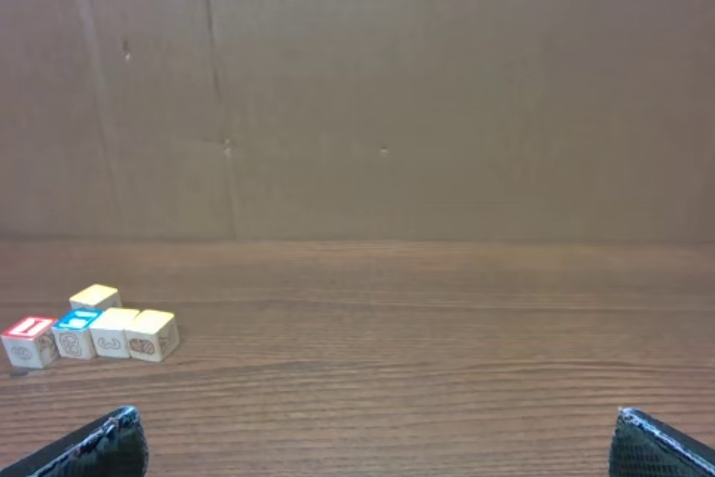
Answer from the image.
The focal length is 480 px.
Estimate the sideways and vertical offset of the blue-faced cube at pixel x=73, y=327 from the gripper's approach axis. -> 25.2 cm left, 14.6 cm down
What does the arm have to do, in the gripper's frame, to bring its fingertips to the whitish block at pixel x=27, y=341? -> 28.1 cm left, 14.9 cm down, 24.8 cm forward
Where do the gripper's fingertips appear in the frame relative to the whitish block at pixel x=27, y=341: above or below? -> below
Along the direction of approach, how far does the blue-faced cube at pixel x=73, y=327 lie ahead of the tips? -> about 26.4 cm
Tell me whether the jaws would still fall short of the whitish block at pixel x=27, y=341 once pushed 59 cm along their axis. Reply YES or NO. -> NO
